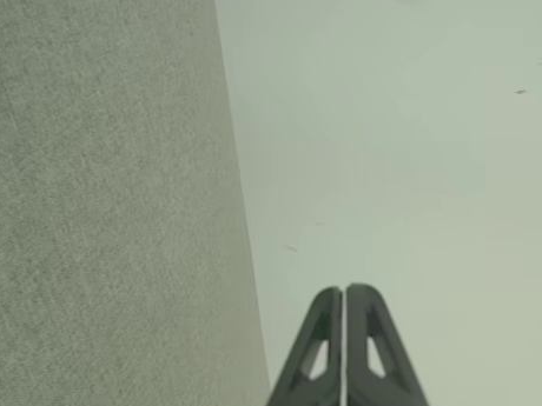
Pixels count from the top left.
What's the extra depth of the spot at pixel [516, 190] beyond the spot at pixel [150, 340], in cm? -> Approximately 29.0 cm.
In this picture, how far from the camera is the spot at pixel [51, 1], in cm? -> Close to 24.4 cm.
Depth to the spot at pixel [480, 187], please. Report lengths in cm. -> Roughly 60.8 cm from the viewpoint.
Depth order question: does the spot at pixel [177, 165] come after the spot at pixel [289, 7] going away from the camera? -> No
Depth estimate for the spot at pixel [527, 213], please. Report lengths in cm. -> That's 60.5 cm.
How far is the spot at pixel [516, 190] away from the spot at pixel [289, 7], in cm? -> Looks like 29.9 cm.
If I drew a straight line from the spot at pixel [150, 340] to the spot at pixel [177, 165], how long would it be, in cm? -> The distance is about 11.7 cm.
